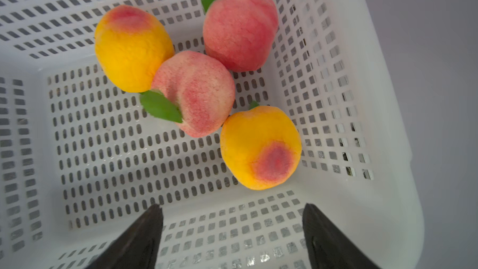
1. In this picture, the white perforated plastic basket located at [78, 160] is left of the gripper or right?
Left.
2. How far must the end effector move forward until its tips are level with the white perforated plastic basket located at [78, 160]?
10.0 centimeters.
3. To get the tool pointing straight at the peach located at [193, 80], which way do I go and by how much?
Left: 3.1 centimeters / up: 4.8 centimeters.
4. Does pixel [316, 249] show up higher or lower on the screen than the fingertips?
Lower.
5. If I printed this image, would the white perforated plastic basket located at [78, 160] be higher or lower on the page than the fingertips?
Higher.
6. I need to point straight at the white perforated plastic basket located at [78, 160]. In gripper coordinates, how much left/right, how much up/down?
Left: 18.0 centimeters / down: 5.0 centimeters.
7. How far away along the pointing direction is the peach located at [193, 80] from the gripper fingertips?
7.4 centimeters.
